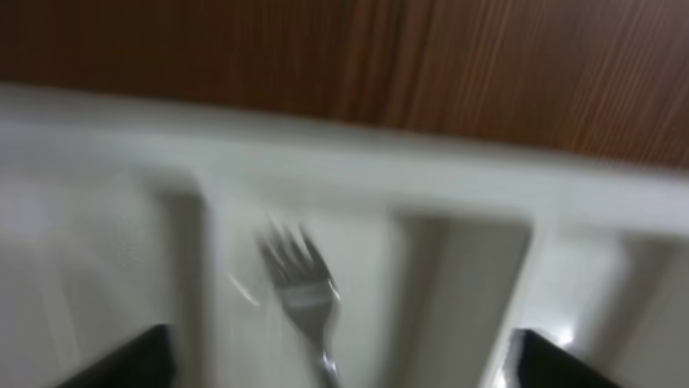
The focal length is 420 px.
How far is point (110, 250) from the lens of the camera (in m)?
0.19

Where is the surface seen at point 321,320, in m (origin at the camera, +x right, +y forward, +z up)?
(-0.012, 0.209, -0.063)

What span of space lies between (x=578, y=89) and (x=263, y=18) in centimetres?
12.3

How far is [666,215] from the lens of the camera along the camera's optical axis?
134 mm

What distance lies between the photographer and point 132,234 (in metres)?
0.19

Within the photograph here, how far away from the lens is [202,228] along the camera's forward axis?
18.4 centimetres

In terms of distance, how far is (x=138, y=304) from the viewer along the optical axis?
0.20 meters

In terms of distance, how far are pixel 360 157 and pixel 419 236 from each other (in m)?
0.07

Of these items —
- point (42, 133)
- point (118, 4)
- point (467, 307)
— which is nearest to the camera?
point (42, 133)

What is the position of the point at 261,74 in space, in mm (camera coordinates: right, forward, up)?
(-32, 160, 46)

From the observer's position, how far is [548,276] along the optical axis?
19.7cm

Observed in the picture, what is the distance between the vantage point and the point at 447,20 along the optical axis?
0.499 feet

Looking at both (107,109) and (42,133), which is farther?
(107,109)

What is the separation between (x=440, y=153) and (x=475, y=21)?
0.191 ft

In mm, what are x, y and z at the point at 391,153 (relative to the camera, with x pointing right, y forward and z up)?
(14, 127, 12)

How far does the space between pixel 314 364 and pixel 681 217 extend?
6.76 inches

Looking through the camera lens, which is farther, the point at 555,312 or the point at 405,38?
the point at 555,312

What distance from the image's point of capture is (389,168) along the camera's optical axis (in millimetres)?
129

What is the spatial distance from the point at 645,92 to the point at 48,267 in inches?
10.41

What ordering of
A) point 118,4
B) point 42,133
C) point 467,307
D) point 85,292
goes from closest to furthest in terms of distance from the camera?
point 42,133
point 118,4
point 467,307
point 85,292

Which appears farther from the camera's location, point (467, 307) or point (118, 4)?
point (467, 307)

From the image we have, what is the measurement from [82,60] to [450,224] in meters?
0.16

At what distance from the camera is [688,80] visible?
6.39 inches
